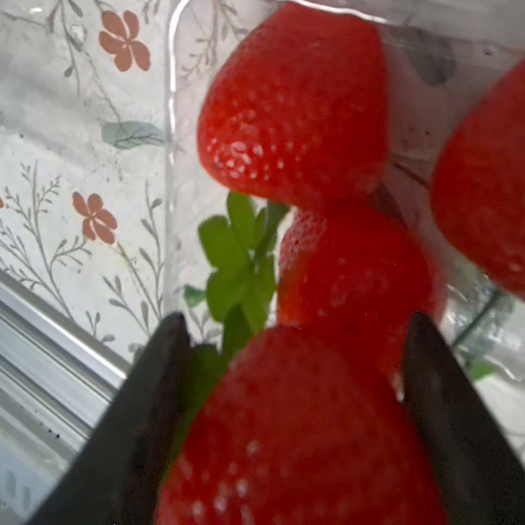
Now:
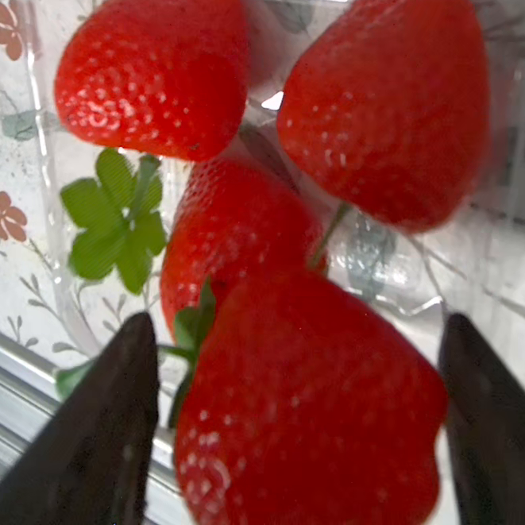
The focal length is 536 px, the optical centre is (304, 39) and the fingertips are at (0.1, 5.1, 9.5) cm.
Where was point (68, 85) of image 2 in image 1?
[210, 128]
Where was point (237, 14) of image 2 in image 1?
[380, 68]
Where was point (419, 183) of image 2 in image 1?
out of view
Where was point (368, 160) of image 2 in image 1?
out of view
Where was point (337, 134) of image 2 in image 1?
[494, 213]
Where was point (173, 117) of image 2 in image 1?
[310, 170]
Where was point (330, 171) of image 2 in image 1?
[482, 248]
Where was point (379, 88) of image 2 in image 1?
out of view
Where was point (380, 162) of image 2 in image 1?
out of view
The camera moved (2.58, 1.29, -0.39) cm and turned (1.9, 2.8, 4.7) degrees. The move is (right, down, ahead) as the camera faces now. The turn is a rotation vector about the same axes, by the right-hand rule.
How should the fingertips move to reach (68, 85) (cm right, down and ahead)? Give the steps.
Same point in image 1: (210, 128)
Lens distortion: small
With the camera's turn undone = (210, 128) rotated by (-1.9, -2.8, -4.7) degrees = (191, 156)
Disparity in x = 191 - 68 = 123 px
Pixels from centre = 191 - 304 = -113 px
Depth = (focal length * move right - pixels from centre * move ahead) / disparity = (536 * 2.58 - (-113) * (-0.39)) / 123 = (1382.88 - 44.07) / 123 = 1338.81 / 123 = 10.9 cm
Right of the camera = (x - centre x) * depth / focal length = (68 - 304) * 10.9 / 536 = -4.8 cm
Down from the camera = (y - centre y) * depth / focal length = (85 - 39) * 10.9 / 536 = 0.9 cm
From the fingertips = (right, down, depth) - fingertips = (-4.8, 0.9, 10.9) - (0.1, 5.1, 9.5) = (-4.9, -4.2, 1.4) cm
Between the fingers? no
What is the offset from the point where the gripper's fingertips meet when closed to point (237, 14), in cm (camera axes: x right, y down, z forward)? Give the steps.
Same point in image 1: (380, 68)
Lens distortion: small
With the camera's turn undone = (380, 68) rotated by (-1.9, -2.8, -4.7) degrees = (356, 80)
Disparity in x = 356 - 237 = 119 px
Pixels from centre = 356 - 304 = 52 px
Depth = (focal length * move right - pixels from centre * move ahead) / disparity = (536 * 2.58 - 52 * (-0.39)) / 119 = (1382.88 - (-20.28)) / 119 = 1403.16 / 119 = 11.8 cm
Right of the camera = (x - centre x) * depth / focal length = (237 - 304) * 11.8 / 536 = -1.5 cm
Down from the camera = (y - centre y) * depth / focal length = (14 - 39) * 11.8 / 536 = -0.6 cm
From the fingertips = (right, down, depth) - fingertips = (-1.5, -0.6, 11.8) - (0.1, 5.1, 9.5) = (-1.6, -5.7, 2.3) cm
Between the fingers? no
